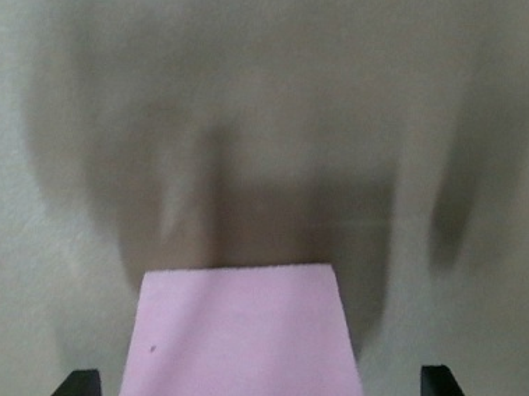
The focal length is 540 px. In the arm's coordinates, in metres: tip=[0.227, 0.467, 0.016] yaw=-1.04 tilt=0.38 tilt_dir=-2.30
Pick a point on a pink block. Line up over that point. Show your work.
Pink block: at (240, 378)
Spot straight below the gripper: (259, 332)
Error right in the picture ~ -0.007 m
Error up in the picture ~ 0.027 m, ignoring height (the point only appears below the landing spot because of the viewpoint)
Picture right, in the arm's axes = (cos(yaw), sin(yaw)) = (cos(-1.04), sin(-1.04)) = (0.506, -0.862)
Picture up, in the arm's axes = (-sin(yaw), cos(yaw)) = (0.862, 0.506)
Move = error right * picture right + error up * picture up = -0.007 * (0.506, -0.862) + 0.027 * (0.862, 0.506) = (0.020, 0.020) m
Target = tip + move = (0.227, 0.467) + (0.020, 0.020) = (0.247, 0.487) m
Distance to move = sqrt(0.020**2 + 0.020**2) = 0.028 m
Lined up before moving (within 0.02 m)? 0.028 >= 0.02, so no
